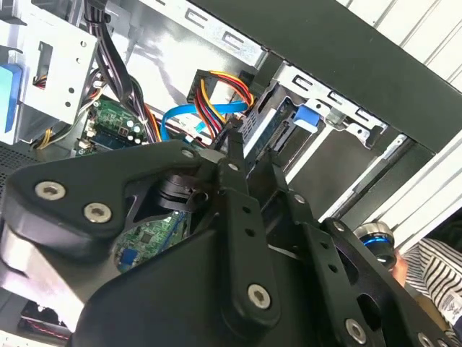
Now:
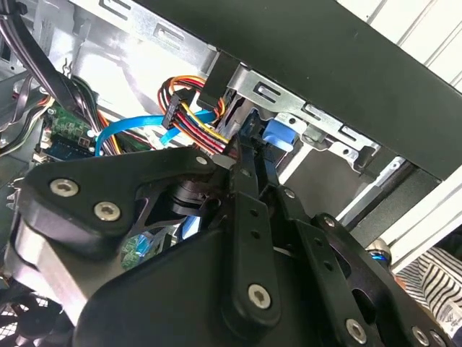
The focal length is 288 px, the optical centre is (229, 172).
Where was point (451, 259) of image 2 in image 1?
[452, 251]
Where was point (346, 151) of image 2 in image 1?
[360, 131]
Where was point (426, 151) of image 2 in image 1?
[423, 129]
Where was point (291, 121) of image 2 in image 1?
[317, 106]
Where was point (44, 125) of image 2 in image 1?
[90, 116]
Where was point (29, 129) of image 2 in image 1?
[76, 119]
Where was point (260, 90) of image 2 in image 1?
[297, 81]
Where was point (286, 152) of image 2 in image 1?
[311, 133]
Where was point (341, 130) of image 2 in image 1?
[357, 112]
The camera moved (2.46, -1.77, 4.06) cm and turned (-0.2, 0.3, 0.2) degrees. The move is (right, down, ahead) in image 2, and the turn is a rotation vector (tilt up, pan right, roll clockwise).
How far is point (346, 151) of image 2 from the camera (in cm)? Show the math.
Same point in image 1: (360, 131)
Lens distortion: small
Corrected for the turn = (360, 131) rotated by (0.2, -0.3, -0.2) degrees = (358, 130)
Disparity in y = 130 - 151 = -21 px
Pixels from centre = 130 - 172 = -42 px
Depth = (focal length * move down - pixels from centre * move ahead) / disparity = (288 * (-1.77) - (-42) * 4.06) / (-21) = (-509.76 - (-170.52)) / (-21) = -339.24 / (-21) = 16.2 cm
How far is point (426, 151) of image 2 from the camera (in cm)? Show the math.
Same point in image 1: (423, 129)
Lens distortion: small
Corrected for the turn = (423, 129) rotated by (0.2, -0.3, -0.2) degrees = (421, 127)
Disparity in y = 127 - 151 = -24 px
Pixels from centre = 127 - 172 = -45 px
Depth = (focal length * move down - pixels from centre * move ahead) / disparity = (288 * (-1.77) - (-45) * 4.06) / (-24) = (-509.76 - (-182.7)) / (-24) = -327.06 / (-24) = 13.6 cm
